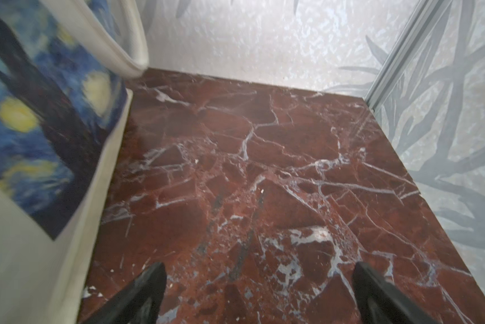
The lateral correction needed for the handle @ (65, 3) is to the left.
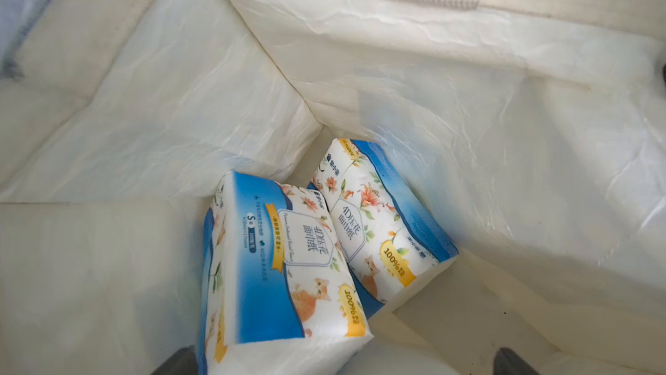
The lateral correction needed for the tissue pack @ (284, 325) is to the left.
